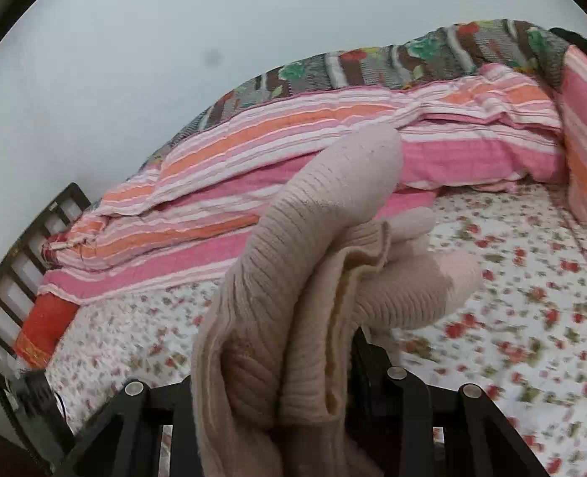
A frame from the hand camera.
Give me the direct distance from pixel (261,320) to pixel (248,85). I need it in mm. 580 mm.
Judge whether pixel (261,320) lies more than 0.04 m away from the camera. Yes.
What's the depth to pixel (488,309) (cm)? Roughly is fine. 23 cm.
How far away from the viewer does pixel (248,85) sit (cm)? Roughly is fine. 51 cm.
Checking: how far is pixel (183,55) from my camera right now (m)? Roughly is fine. 0.54 m.
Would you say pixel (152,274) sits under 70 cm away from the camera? Yes.
